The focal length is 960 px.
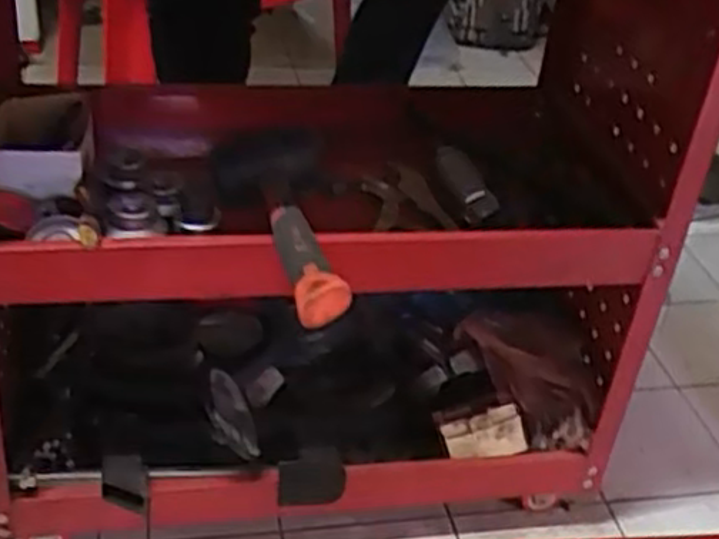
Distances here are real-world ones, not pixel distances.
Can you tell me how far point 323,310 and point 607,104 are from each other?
55.1cm

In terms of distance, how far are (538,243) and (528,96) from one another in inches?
14.71

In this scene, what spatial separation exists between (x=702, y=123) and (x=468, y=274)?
247 millimetres

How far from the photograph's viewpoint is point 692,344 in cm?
145.7

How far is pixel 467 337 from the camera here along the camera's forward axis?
1.088m

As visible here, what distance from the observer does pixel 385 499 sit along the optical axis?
1.048m

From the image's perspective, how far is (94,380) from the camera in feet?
3.527

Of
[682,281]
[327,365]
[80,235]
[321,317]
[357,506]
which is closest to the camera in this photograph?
[321,317]

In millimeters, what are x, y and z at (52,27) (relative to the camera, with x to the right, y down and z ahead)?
(-652, -513, 2025)

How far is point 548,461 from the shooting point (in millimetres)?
1068

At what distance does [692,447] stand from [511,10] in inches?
55.69

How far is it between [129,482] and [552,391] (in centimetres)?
46.9

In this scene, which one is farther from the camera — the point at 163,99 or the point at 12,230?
the point at 163,99

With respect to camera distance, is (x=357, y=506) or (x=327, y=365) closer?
(x=357, y=506)

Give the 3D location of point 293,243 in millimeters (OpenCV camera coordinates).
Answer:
(-53, -21, 765)

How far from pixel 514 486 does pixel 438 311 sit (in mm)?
219

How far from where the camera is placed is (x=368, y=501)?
1.041m

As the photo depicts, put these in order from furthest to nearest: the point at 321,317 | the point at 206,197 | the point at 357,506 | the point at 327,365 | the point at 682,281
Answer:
1. the point at 682,281
2. the point at 327,365
3. the point at 357,506
4. the point at 206,197
5. the point at 321,317

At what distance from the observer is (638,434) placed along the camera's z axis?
1.284 m

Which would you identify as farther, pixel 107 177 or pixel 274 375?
pixel 274 375

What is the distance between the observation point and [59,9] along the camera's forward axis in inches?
76.27

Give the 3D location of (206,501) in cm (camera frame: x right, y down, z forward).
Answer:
(-15.7, 23.7, 97.8)

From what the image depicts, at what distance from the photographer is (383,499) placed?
3.423 ft
